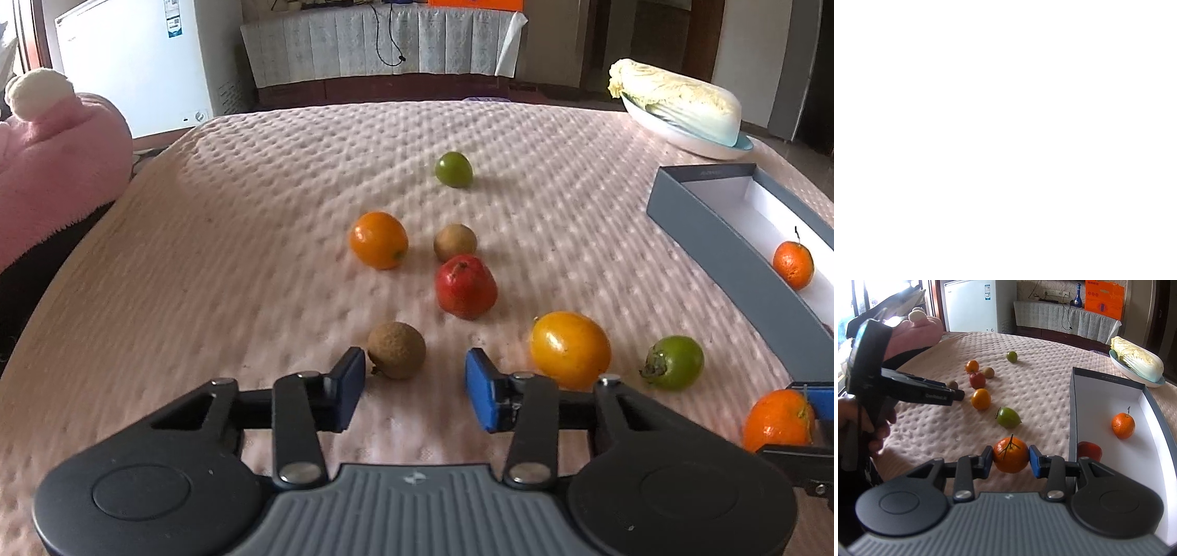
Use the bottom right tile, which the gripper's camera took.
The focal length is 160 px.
The surface at (1088, 316) — depth? Use metres.

1.248 m

How far from the stemmed tangerine near (1011, 457) is the red fruit near (1089, 450)? Use metres.

0.092 m

How far is the stemmed tangerine near (1011, 457) from where the picture was taken? Use metres.

0.125 m

What's the depth to the pink quilted counter near (1039, 382)? Use metres.

0.310 m

The surface at (1098, 337): how much farther than the red fruit near (1089, 450)? Use metres.

1.185 m

What's the depth of the surface at (1024, 524) in this frame? Use metres.

0.041 m

